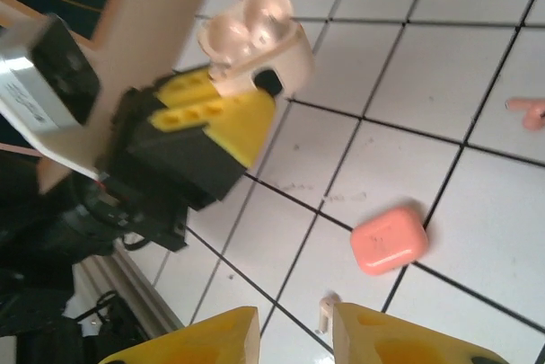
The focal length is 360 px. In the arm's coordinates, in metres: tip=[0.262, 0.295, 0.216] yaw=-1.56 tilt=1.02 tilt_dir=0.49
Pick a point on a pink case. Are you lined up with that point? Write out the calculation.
Pink case: at (391, 240)
Where the gripper would land if lowered straight down: (474, 330)
Offset right in the picture ≈ -0.041 m
Offset up in the picture ≈ 0.066 m
Picture right, in the arm's axes = (cos(yaw), sin(yaw)) = (cos(-1.56), sin(-1.56)) = (0.011, -1.000)
Picture up, in the arm's axes = (-sin(yaw), cos(yaw)) = (1.000, 0.011)
Move = offset right × picture right + offset up × picture up = -0.041 × (0.011, -1.000) + 0.066 × (1.000, 0.011) = (0.066, 0.042) m
New position = tip + move = (0.262, 0.295) + (0.066, 0.042) = (0.328, 0.337) m
Length of the move = √(0.066² + 0.042²) = 0.078 m
Lined up (within 0.02 m)? 0.078 ≥ 0.02, so no
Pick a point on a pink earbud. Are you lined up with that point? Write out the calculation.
Pink earbud: at (541, 110)
Where the gripper would land if lowered straight down: (474, 330)
Offset right in the picture ≈ 0.073 m
Offset up in the picture ≈ 0.136 m
Picture right, in the arm's axes = (cos(yaw), sin(yaw)) = (cos(-1.56), sin(-1.56)) = (0.011, -1.000)
Picture up, in the arm's axes = (-sin(yaw), cos(yaw)) = (1.000, 0.011)
Move = offset right × picture right + offset up × picture up = 0.073 × (0.011, -1.000) + 0.136 × (1.000, 0.011) = (0.137, -0.072) m
New position = tip + move = (0.262, 0.295) + (0.137, -0.072) = (0.399, 0.223) m
Length of the move = √(0.137² + (-0.072)²) = 0.155 m
Lined up (within 0.02 m)? 0.155 ≥ 0.02, so no
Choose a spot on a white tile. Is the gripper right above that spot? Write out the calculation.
White tile: at (442, 67)
Where the gripper would land if lowered straight down: (474, 330)
Offset right in the picture ≈ 0.018 m (measured in the arm's xy plane; from this camera angle, the point appears left of the landing spot)
Offset up in the picture ≈ 0.211 m
Picture right, in the arm's axes = (cos(yaw), sin(yaw)) = (cos(-1.56), sin(-1.56)) = (0.011, -1.000)
Picture up, in the arm's axes = (-sin(yaw), cos(yaw)) = (1.000, 0.011)
Move = offset right × picture right + offset up × picture up = 0.018 × (0.011, -1.000) + 0.211 × (1.000, 0.011) = (0.211, -0.016) m
New position = tip + move = (0.262, 0.295) + (0.211, -0.016) = (0.473, 0.279) m
Length of the move = √(0.211² + (-0.016)²) = 0.212 m
Lined up (within 0.02 m)? 0.212 ≥ 0.02, so no
